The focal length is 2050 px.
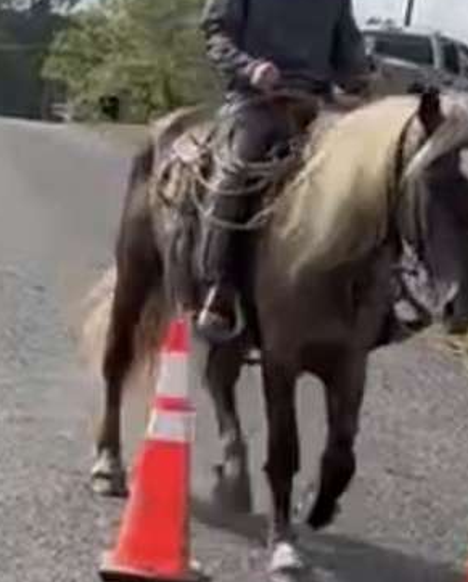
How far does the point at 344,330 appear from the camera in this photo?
6.77 metres

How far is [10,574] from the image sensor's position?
6.53m

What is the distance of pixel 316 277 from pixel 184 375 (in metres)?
0.58

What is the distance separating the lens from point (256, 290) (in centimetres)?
704

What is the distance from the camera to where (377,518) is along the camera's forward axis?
7.99m

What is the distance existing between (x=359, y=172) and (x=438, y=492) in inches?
95.0

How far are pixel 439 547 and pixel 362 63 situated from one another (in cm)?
183

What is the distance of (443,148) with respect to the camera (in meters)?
6.21

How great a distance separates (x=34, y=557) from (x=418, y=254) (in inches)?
64.6

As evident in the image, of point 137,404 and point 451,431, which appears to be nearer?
point 137,404

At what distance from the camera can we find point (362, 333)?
22.3 ft

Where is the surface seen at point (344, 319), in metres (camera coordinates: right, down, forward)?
(0.37, 0.09, 6.75)

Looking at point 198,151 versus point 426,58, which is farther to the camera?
point 426,58

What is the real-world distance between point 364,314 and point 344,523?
1.39 m

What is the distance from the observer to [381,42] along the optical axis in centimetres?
3668

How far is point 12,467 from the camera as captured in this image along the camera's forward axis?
811 cm

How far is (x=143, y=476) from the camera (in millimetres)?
6689

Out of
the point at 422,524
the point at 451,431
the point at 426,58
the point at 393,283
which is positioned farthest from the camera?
the point at 426,58

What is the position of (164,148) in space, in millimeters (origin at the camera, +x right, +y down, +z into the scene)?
(-266, -549, 7921)

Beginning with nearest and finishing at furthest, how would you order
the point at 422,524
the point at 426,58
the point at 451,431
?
the point at 422,524, the point at 451,431, the point at 426,58

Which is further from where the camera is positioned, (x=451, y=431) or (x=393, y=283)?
(x=451, y=431)

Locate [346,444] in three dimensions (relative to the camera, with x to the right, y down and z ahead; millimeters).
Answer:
(381, 520, 6927)

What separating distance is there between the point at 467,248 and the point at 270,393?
102cm
